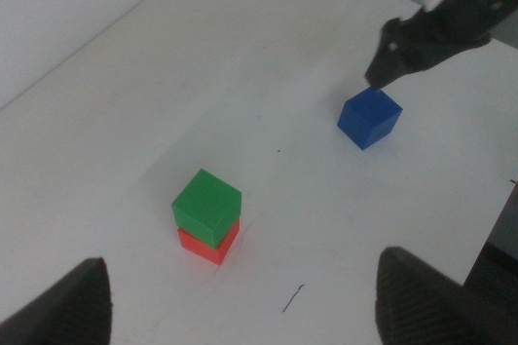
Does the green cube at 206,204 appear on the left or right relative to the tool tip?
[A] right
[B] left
B
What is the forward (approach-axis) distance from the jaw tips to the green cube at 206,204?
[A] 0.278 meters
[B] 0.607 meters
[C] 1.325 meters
A
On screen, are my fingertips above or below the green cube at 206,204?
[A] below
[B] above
A
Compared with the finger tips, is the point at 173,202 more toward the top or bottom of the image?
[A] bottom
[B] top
B
